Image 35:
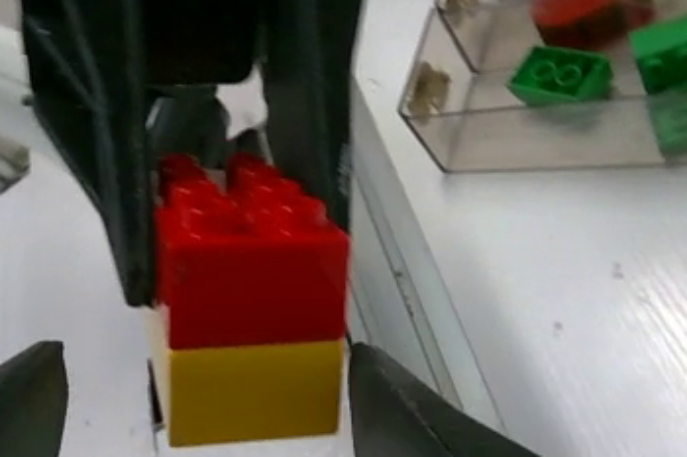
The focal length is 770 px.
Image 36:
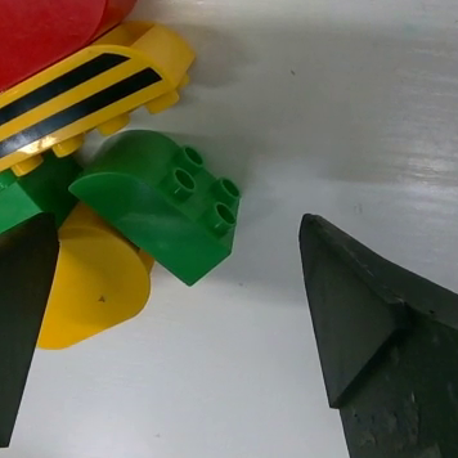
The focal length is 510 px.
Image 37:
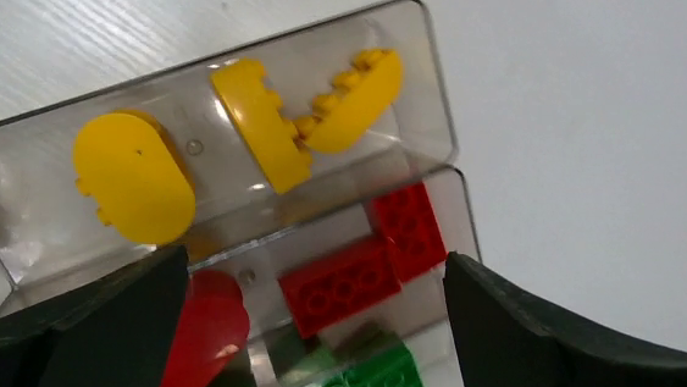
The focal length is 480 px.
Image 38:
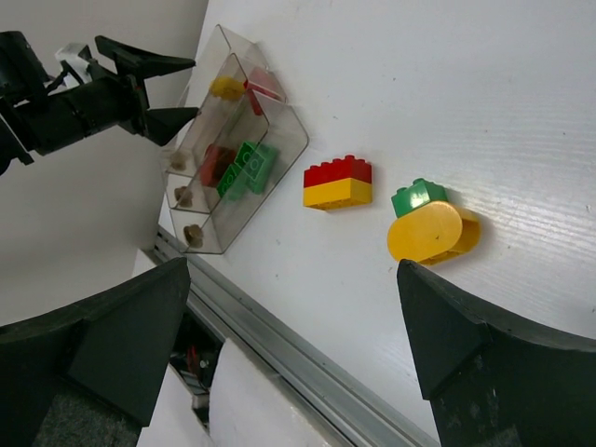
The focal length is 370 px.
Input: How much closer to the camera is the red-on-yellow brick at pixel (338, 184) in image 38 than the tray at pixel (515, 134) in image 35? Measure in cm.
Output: 8.2 cm
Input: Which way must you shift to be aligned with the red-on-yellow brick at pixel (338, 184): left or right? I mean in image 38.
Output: Right
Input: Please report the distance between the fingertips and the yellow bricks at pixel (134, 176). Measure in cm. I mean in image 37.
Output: 10.7 cm
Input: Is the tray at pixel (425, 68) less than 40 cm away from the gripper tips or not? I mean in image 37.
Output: Yes
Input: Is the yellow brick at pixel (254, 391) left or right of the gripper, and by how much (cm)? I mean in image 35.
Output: 0.9 cm to the right
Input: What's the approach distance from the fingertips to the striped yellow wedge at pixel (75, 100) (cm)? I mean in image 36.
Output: 1.5 cm
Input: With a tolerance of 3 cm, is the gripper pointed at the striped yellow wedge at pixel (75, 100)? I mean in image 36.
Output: No
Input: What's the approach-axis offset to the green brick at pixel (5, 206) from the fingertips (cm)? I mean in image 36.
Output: 0.5 cm
